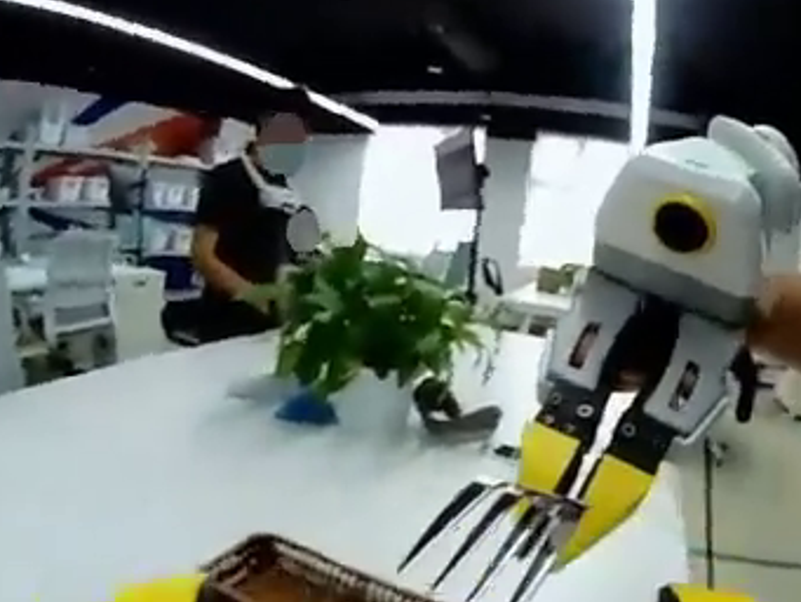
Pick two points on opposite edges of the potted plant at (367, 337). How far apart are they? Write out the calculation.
Real span ≈ 25.8 cm
Opposite edges: (322, 399), (417, 270)
Apparent span = √((417 − 322)² + (399 − 270)²) = 160 px
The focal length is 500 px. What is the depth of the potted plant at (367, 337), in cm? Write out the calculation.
Distance from the camera = focal length × real span / apparent span = 500 × 25.8 / 160 = 80.6 cm
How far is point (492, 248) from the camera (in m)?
5.70
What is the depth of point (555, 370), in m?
0.20
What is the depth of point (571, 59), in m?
3.65
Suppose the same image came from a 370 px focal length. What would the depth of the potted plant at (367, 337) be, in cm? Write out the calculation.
Distance from the camera = focal length × real span / apparent span = 370 × 25.8 / 160 = 59.7 cm
